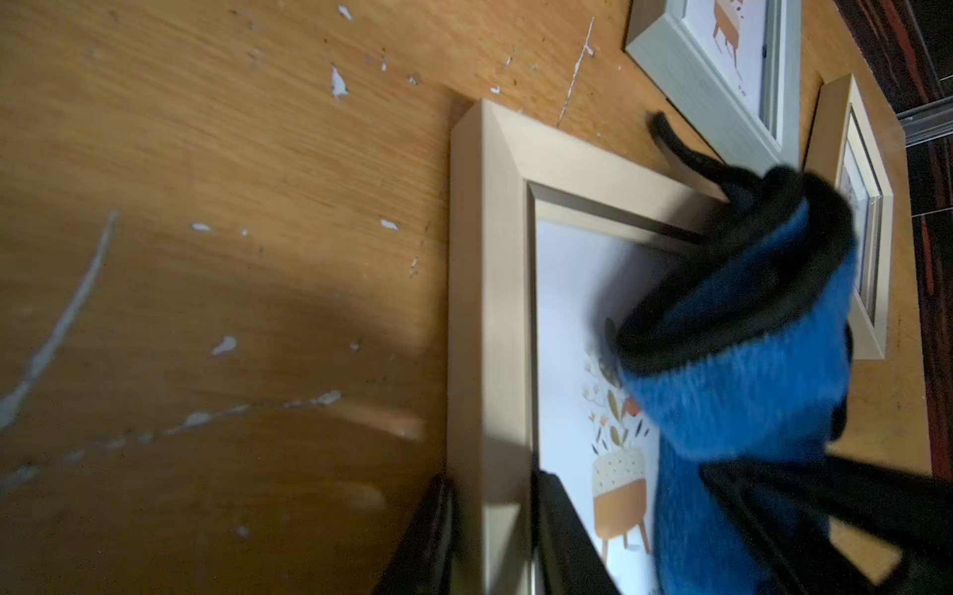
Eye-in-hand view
Compared with the jaws, the cloth at x=738, y=372 is off to the right.
Looking through the camera, the cloth at x=738, y=372 is about 0.10 m away.
Going by the hand-eye camera, the hand must shift toward the cloth at x=738, y=372 up.
